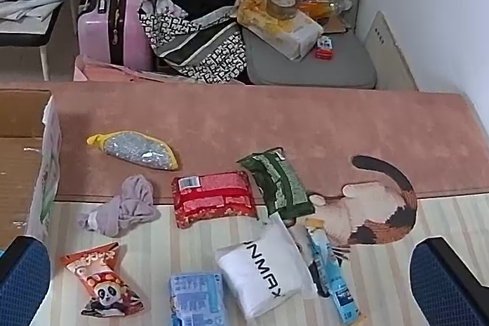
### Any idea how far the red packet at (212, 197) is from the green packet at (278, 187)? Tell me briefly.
Close to 10 cm.

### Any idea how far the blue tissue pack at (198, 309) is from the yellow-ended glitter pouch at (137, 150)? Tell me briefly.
Close to 25 cm.

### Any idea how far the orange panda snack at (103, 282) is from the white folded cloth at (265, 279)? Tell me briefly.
Close to 20 cm.

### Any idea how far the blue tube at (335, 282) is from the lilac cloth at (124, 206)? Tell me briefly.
Close to 30 cm.

